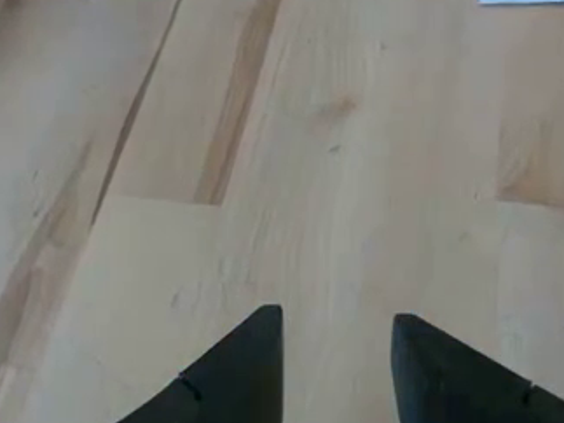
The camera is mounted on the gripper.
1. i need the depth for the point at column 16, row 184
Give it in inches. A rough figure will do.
about 8 inches
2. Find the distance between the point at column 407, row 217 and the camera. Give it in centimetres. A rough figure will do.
about 18 centimetres
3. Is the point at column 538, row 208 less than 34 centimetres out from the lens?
yep
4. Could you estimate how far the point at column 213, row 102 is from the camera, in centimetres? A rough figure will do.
about 21 centimetres
